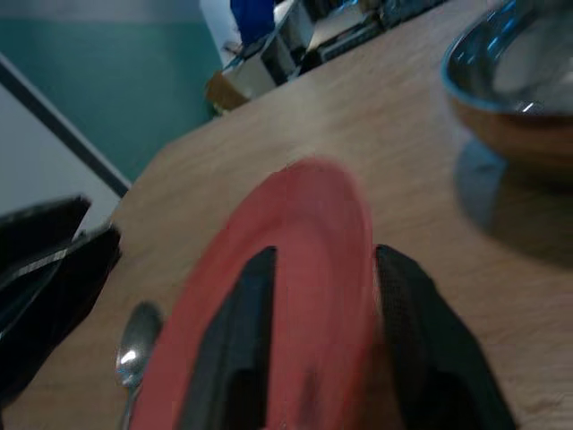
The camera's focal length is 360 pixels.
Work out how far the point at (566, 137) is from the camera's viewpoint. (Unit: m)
0.125 m
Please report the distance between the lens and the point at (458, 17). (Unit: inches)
15.9 in
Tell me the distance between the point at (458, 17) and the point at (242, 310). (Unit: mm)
452 mm
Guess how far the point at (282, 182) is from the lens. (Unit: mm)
218 mm
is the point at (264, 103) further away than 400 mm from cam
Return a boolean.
True
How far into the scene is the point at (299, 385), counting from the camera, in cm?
13.2 cm
